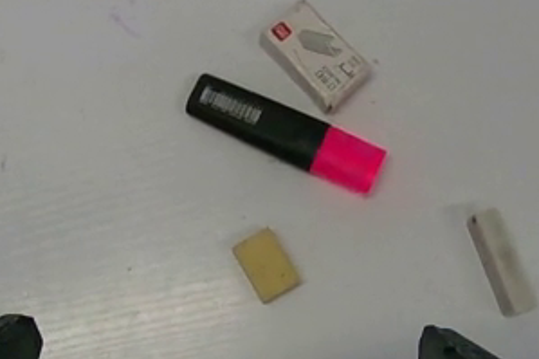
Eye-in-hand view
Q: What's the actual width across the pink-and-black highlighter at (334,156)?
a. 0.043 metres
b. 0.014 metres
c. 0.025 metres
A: c
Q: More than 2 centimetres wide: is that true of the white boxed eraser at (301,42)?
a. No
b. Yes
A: b
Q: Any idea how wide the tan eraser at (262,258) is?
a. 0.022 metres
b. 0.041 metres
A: a
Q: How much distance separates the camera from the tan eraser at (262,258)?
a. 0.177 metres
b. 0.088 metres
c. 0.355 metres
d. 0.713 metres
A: c
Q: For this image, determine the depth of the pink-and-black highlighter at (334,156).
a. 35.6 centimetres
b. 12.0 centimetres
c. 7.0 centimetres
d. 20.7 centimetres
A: a
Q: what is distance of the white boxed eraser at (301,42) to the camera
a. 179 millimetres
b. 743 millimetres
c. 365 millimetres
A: c
